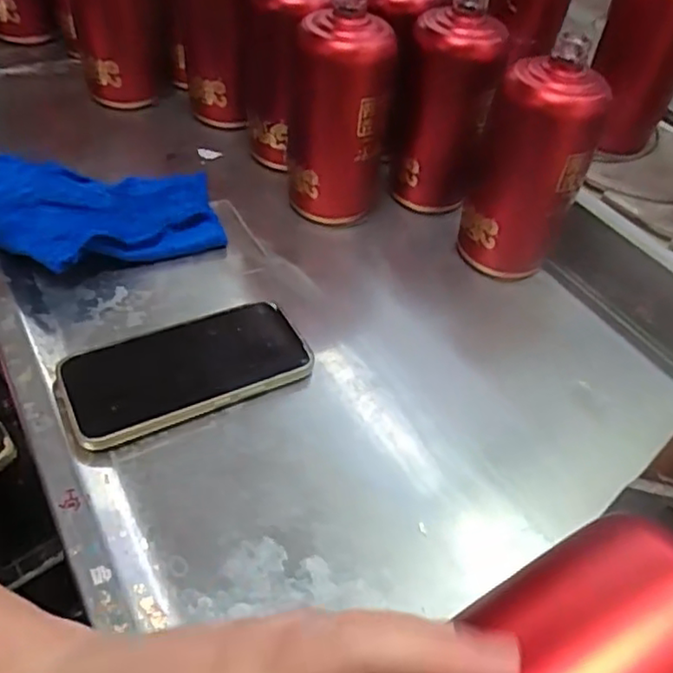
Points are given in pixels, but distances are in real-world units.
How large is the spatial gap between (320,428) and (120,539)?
13.3 cm

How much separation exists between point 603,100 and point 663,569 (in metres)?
0.339

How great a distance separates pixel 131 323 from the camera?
45.9cm

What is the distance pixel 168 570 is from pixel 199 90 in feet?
1.496

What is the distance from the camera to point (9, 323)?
0.435 meters

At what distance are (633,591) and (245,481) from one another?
0.706 feet

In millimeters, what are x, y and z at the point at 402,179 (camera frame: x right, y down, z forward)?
(59, -140, 560)

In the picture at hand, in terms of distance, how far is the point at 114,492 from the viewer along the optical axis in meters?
0.369

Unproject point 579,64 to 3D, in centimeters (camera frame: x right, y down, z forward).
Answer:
(17.0, -19.0, 43.7)

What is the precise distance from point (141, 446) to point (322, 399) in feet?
0.387

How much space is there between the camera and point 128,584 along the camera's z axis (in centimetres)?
33.5

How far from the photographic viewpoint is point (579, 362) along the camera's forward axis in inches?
19.43

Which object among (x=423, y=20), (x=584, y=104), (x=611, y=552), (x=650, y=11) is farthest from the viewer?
(x=650, y=11)

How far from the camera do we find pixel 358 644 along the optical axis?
0.663ft

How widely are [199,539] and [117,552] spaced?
42 mm

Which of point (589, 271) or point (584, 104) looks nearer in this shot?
point (584, 104)

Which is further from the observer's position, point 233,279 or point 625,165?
point 625,165

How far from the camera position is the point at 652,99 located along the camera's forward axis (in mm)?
611

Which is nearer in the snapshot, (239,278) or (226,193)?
(239,278)

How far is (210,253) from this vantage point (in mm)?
517

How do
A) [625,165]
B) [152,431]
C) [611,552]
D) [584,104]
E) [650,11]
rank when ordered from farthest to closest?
[625,165]
[650,11]
[584,104]
[152,431]
[611,552]

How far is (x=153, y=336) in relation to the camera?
1.448 feet

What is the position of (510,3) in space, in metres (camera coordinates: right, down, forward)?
(0.176, -0.336, 0.630)
